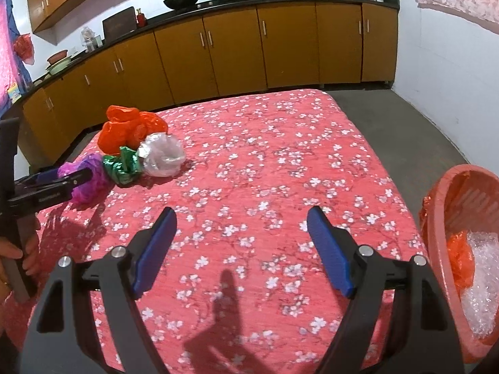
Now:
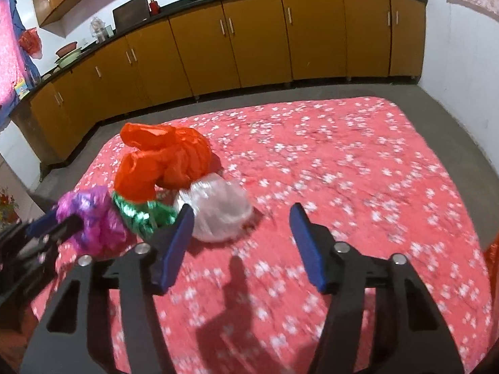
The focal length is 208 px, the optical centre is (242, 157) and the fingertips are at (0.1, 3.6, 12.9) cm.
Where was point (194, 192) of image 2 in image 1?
[147, 139]
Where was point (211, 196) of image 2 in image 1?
[158, 143]
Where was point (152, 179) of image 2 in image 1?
[121, 141]
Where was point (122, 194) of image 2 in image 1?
[103, 150]
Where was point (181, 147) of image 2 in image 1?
[142, 122]
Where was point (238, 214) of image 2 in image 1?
[175, 157]
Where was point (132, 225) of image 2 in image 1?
[111, 171]
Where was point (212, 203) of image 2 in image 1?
[159, 147]
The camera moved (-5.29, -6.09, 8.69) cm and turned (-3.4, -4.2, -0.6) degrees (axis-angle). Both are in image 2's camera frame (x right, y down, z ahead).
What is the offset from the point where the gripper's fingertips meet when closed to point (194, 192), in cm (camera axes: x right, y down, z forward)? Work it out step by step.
Match in image 1: (147, 139)
Lens distortion: small
With the camera's turn undone = (147, 139) rotated by (3.4, 4.2, 0.6) degrees = (165, 126)
Parallax in y = 126 − 192 = -66 px
Pixels from centre = 126 − 157 = -31 px
Depth = (focal length × move down − pixels from centre × move ahead) / parallax = (208 × (-6.09) − (-31) × 8.69) / (-66) = (-1266.72 − (-269.39)) / (-66) = -997.33 / (-66) = 15.1 cm
Right of the camera = (x − centre x) × depth / focal length = (194 − 242) × 15.1 / 208 = -3.5 cm
Down from the camera = (y − centre y) × depth / focal length = (192 − 157) × 15.1 / 208 = 2.5 cm
Offset = (right, down, depth) − fingertips = (-3.5, 2.5, 15.1) − (0.1, 3.6, 12.9) = (-3.6, -1.1, 2.2) cm
Between the fingers? no
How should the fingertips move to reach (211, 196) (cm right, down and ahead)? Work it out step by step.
Match in image 1: (158, 143)
Lens distortion: small
With the camera's turn undone = (158, 143) rotated by (3.4, 4.2, 0.6) degrees = (175, 130)
Parallax in y = 130 − 196 = -66 px
Pixels from centre = 130 − 157 = -27 px
Depth = (focal length × move down − pixels from centre × move ahead) / parallax = (208 × (-6.09) − (-27) × 8.69) / (-66) = (-1266.72 − (-234.63)) / (-66) = -1032.09 / (-66) = 15.6 cm
Right of the camera = (x − centre x) × depth / focal length = (211 − 242) × 15.6 / 208 = -2.3 cm
Down from the camera = (y − centre y) × depth / focal length = (196 − 157) × 15.6 / 208 = 2.9 cm
Offset = (right, down, depth) − fingertips = (-2.3, 2.9, 15.6) − (0.1, 3.6, 12.9) = (-2.4, -0.7, 2.7) cm
Between the fingers? no
